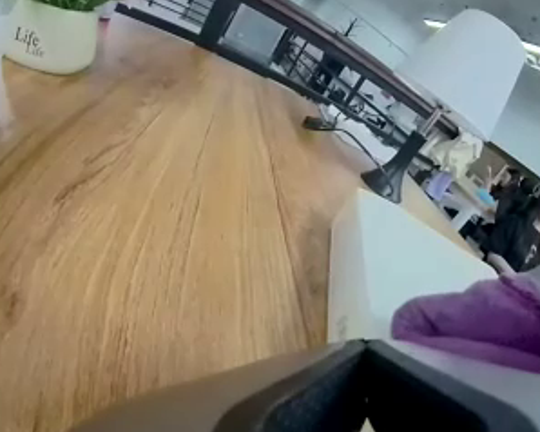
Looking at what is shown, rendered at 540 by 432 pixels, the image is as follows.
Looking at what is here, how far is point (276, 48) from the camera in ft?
14.994

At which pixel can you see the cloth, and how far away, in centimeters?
(493,325), 8.5 centimeters

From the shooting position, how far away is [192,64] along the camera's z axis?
574mm

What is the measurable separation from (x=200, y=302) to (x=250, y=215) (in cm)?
11.2

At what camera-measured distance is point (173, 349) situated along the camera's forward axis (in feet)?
0.503

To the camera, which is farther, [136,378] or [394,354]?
[136,378]

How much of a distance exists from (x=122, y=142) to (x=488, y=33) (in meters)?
0.514

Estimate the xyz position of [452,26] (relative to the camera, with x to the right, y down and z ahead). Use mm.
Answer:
(275, -319, 321)

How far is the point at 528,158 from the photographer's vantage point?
9.260ft

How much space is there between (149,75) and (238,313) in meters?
0.411

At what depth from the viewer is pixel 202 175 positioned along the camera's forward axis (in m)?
0.292

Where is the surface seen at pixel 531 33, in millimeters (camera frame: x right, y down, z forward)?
(3472, -2679, 2203)

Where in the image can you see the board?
(392, 251)

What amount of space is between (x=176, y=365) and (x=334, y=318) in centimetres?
11.1

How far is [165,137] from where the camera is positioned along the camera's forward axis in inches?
12.45

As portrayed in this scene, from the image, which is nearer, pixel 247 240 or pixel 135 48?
pixel 247 240

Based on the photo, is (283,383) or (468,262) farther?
(468,262)

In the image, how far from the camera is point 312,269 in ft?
0.824

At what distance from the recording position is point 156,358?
146 mm
